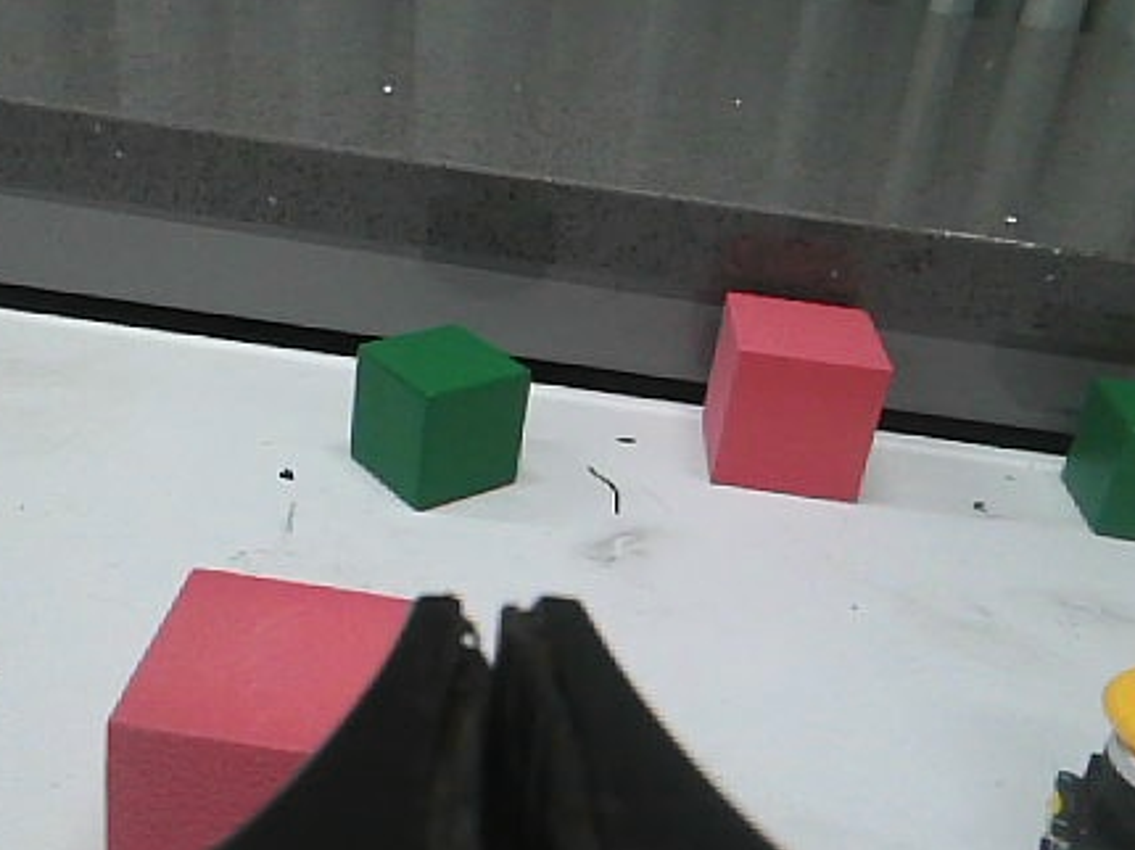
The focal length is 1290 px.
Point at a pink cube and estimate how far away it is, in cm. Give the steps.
Pixel: (801, 376)
Edges: (784, 492), (811, 304)
Span in pixels = √((811 - 784)² + (492 - 304)²) = 190 px
Physical span ≈ 7.9 cm
Depth = focal length · physical span / span in pixels = 1290 · 7.9 / 190 = 53.6 cm
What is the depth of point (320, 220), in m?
0.56
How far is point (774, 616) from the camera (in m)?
0.45
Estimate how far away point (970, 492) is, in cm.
53.9
